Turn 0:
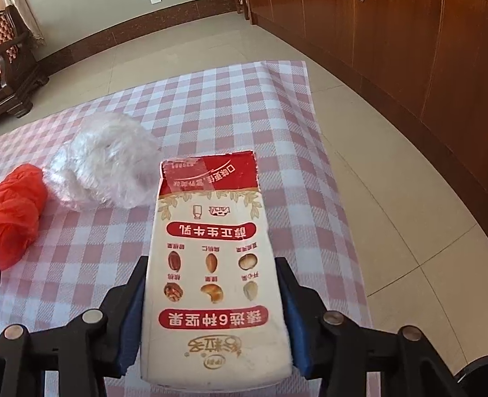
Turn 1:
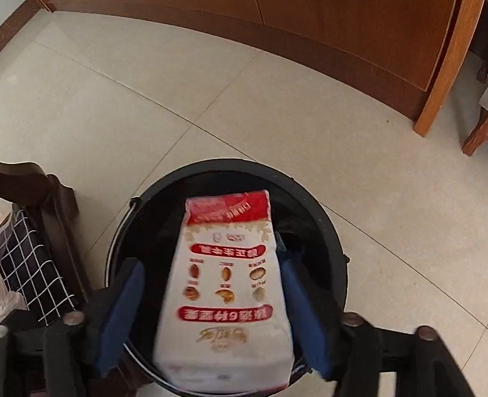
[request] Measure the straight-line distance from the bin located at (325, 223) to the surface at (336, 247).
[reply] The direct distance between the bin located at (325, 223) and the surface at (336, 247) works out to 2.5 centimeters.
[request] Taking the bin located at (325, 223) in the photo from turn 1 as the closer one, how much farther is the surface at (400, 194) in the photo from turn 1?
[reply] Taking the bin located at (325, 223) in the photo from turn 1 as the reference, the surface at (400, 194) in the photo from turn 1 is farther away by 22.7 centimeters.
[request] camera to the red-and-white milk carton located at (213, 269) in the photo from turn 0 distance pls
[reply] The distance between the lens and the red-and-white milk carton located at (213, 269) in the photo from turn 0 is 10.5 centimeters.
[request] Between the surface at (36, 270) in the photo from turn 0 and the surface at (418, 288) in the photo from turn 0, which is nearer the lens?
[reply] Of the surface at (418, 288) in the photo from turn 0 and the surface at (36, 270) in the photo from turn 0, the one in front from the camera's view is the surface at (36, 270) in the photo from turn 0.
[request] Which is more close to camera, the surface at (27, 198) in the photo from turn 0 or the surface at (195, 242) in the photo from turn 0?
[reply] Of the surface at (27, 198) in the photo from turn 0 and the surface at (195, 242) in the photo from turn 0, nearest the camera position is the surface at (195, 242) in the photo from turn 0.
